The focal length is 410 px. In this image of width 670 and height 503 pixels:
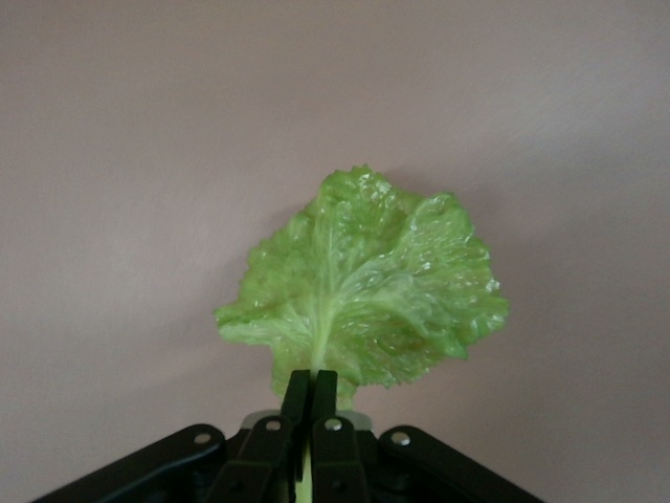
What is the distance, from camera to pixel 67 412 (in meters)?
0.28

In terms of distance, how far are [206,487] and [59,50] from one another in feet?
0.95

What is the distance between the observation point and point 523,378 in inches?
11.06

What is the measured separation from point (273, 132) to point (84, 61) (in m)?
0.13

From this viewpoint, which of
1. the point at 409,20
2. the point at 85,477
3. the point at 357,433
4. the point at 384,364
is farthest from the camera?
the point at 409,20

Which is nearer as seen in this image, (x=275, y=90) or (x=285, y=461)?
(x=285, y=461)

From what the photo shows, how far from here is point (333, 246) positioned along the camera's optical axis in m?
0.18

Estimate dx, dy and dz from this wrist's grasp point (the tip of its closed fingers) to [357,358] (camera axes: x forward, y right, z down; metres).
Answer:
(0.002, 0.018, -0.020)

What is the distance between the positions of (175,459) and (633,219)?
1.002 feet

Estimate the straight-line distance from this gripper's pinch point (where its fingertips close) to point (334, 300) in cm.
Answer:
4.5

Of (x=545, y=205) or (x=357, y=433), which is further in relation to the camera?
(x=545, y=205)

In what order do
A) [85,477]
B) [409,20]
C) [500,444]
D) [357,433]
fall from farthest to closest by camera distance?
[500,444] → [409,20] → [357,433] → [85,477]

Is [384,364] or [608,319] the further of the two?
[608,319]

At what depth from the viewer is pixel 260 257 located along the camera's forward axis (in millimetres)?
194

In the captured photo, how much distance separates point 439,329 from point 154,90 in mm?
237

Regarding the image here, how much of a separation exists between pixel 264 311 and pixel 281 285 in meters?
0.01

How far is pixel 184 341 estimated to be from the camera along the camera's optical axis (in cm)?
27.9

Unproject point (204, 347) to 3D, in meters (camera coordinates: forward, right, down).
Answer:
(0.279, -0.092, 0.063)

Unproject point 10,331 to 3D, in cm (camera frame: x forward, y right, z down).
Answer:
(27.8, -22.6, 5.2)

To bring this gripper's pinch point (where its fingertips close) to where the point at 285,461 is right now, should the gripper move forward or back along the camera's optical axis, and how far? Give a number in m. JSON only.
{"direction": "back", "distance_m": 0.061}

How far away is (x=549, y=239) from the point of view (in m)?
0.27

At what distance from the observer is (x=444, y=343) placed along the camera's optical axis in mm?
162

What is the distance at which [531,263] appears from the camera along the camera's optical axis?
27.5cm

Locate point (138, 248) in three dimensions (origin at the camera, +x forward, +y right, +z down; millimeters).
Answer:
(274, -135, -5)

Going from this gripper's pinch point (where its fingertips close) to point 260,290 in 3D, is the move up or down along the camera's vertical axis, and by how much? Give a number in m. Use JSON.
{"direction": "up", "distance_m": 0.047}

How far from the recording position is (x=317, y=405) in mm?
134

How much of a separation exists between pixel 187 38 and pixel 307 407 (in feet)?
0.81
